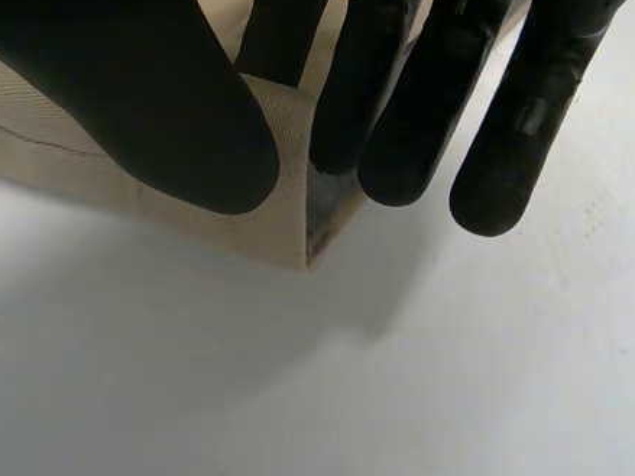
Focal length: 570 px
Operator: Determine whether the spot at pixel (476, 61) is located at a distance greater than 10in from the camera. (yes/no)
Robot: no
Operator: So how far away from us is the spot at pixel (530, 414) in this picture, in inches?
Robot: 6.3in
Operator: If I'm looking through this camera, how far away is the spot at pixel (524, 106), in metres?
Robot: 0.114m
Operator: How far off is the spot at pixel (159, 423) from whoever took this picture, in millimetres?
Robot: 119mm
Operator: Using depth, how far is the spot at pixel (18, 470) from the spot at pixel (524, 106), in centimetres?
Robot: 12.0cm
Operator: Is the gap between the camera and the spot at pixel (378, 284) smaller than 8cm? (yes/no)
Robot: no
